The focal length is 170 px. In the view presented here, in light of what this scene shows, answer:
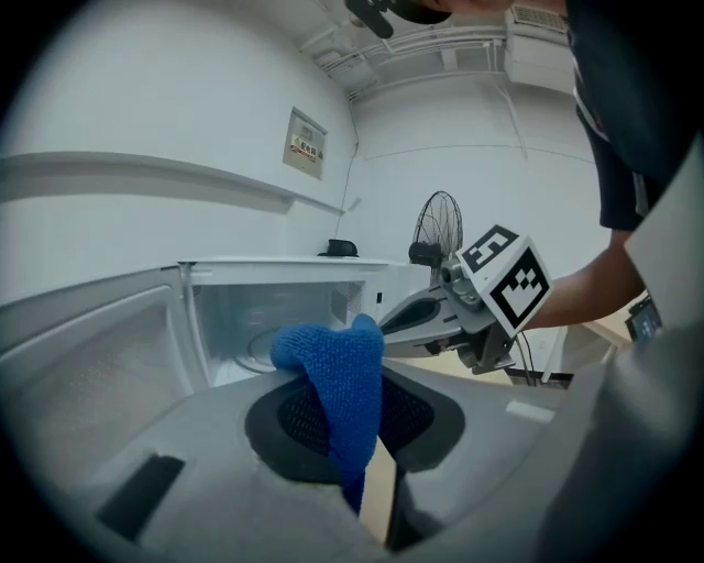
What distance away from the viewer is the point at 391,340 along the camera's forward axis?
166mm

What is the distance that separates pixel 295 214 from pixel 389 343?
136.0 cm

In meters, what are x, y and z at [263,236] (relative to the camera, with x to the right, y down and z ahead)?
(-0.664, -0.326, 1.148)

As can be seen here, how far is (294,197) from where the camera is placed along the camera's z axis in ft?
4.037

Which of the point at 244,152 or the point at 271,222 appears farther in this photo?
the point at 271,222

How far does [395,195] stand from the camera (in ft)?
4.974

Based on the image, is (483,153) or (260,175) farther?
(483,153)

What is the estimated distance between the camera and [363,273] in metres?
0.292

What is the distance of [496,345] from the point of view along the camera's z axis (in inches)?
4.71

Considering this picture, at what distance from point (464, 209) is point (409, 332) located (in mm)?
1563

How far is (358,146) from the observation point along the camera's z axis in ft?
5.372

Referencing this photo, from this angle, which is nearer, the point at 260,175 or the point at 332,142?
the point at 260,175

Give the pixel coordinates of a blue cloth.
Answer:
(337, 373)

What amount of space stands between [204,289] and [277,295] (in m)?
0.260

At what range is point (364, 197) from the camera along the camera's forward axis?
167.3 cm

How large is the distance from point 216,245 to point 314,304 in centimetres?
85.8

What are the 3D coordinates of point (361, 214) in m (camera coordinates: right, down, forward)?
(0.104, -0.699, 1.710)

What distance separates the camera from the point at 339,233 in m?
1.778
